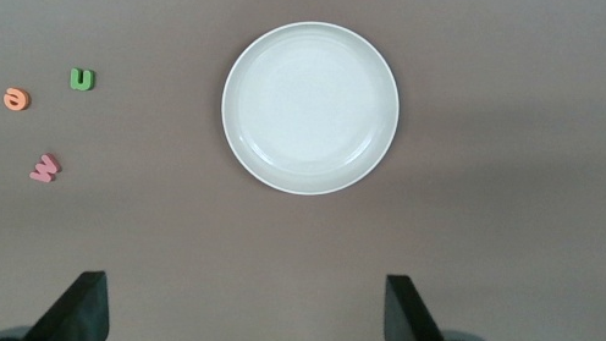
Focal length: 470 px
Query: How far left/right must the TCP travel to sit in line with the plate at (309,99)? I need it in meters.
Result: Right 0.047 m.
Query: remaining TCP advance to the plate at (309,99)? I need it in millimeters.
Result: Roughly 388 mm.
